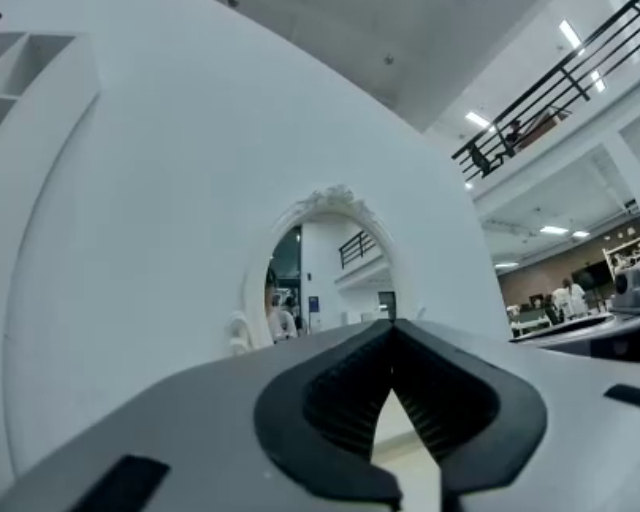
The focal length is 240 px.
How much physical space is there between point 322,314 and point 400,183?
0.682m

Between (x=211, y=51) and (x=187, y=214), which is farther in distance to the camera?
(x=211, y=51)

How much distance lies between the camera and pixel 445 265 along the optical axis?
3.082ft

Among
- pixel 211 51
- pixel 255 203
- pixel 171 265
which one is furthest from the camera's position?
pixel 211 51

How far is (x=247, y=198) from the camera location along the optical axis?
2.570ft

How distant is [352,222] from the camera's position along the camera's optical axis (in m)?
0.858

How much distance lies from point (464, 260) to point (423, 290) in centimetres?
33.8

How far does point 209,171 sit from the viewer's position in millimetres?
774

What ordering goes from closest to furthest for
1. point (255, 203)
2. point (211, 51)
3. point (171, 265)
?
point (171, 265) < point (255, 203) < point (211, 51)

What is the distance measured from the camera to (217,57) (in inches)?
37.57

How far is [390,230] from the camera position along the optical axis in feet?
2.964

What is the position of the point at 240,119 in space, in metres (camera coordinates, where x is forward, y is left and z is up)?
(0.876, 0.347, 0.522)

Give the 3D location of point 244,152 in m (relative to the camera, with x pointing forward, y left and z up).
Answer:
(0.835, 0.288, 0.360)

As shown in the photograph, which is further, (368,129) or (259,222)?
(368,129)

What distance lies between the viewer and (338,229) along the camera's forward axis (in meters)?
0.854

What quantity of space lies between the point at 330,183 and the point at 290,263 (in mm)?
352

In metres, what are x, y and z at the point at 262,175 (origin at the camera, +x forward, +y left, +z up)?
(0.825, 0.211, 0.274)

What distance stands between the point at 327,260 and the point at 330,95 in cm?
91.6

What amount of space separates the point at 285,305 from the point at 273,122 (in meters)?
0.719

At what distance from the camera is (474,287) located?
0.961 m

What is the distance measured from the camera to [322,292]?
792mm

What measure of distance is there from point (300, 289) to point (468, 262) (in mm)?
790

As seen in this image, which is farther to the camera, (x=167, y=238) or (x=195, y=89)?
(x=195, y=89)
